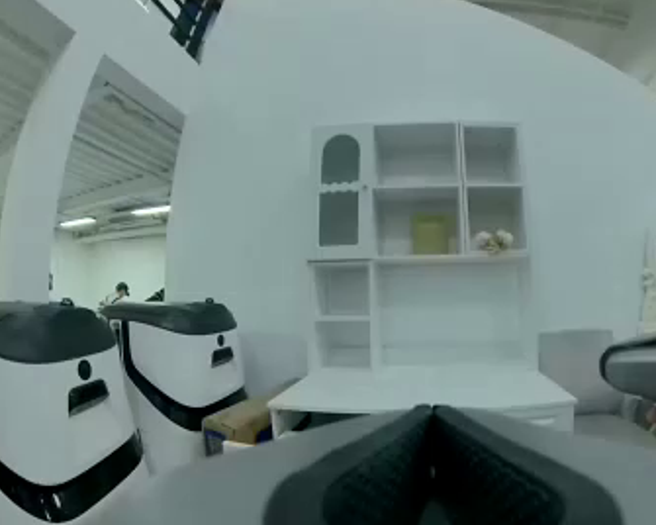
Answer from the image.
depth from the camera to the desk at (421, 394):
92 cm
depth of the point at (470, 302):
130 cm
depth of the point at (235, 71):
192 cm
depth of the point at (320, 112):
165 cm
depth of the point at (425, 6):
152 cm
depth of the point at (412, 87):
148 cm
